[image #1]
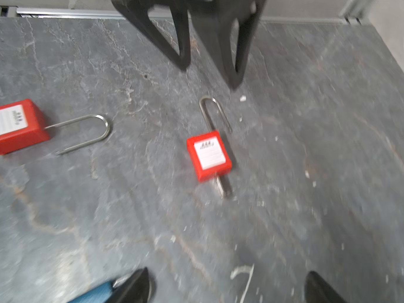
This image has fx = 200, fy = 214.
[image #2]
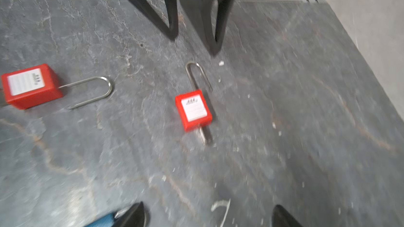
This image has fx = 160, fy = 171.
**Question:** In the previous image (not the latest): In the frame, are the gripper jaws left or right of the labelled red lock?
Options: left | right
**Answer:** right

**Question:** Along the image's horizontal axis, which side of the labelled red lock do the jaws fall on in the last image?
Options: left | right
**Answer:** right

